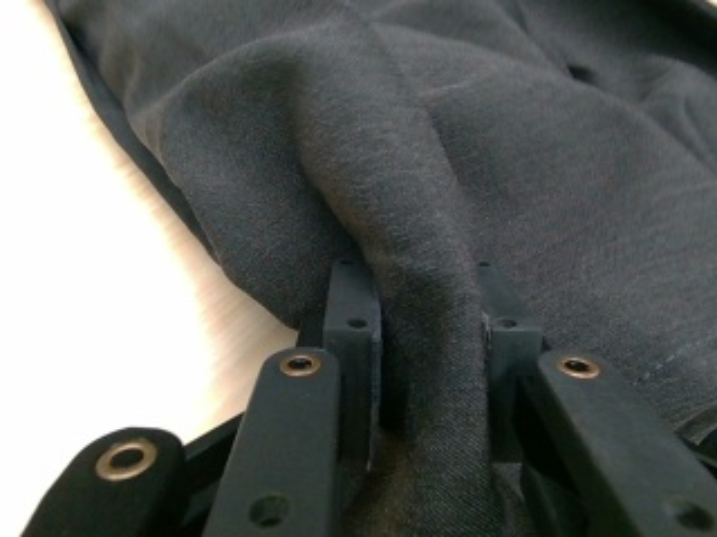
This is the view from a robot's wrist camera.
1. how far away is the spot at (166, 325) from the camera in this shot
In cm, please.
Approximately 16.2 centimeters.
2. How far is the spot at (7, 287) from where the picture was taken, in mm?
Approximately 162 millimeters.
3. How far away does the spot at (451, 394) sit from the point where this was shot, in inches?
Approximately 3.2 inches.
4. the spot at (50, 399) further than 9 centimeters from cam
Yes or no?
Yes.
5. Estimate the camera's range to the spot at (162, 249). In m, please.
Approximately 0.176 meters.
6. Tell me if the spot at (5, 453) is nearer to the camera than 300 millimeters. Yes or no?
Yes.
